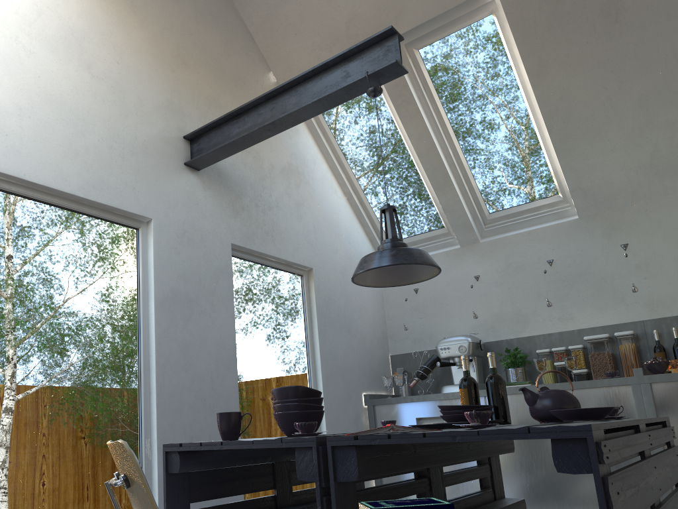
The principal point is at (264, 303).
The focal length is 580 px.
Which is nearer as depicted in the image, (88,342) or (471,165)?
(88,342)

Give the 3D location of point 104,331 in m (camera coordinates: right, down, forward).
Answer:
(-0.91, 0.15, 3.24)

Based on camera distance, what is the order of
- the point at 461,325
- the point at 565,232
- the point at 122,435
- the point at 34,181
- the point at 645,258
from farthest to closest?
the point at 461,325, the point at 565,232, the point at 645,258, the point at 122,435, the point at 34,181

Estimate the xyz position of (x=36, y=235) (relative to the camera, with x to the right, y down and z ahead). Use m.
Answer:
(-1.20, -0.36, 3.02)

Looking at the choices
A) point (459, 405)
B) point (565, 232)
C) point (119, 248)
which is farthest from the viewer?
point (565, 232)

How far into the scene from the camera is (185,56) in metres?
4.07

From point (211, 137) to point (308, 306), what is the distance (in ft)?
5.32

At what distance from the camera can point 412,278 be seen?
2963mm

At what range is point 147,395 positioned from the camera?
3.33 m

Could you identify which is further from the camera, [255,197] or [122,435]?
[255,197]

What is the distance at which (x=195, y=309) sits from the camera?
368 centimetres

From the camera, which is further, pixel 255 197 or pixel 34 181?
pixel 255 197

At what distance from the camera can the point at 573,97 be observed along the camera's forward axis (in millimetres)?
4096

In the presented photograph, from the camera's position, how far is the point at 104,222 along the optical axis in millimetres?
3380

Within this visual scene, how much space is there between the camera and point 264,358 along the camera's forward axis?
423 centimetres

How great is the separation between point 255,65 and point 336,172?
3.97 ft

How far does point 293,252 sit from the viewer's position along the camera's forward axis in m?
4.63

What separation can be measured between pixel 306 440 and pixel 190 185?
240cm

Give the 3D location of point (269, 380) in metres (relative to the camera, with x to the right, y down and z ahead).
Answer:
(0.01, 0.56, 4.22)

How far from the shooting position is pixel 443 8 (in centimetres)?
407

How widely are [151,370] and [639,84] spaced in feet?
12.2

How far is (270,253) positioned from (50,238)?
5.79 feet

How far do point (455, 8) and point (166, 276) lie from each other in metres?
2.82
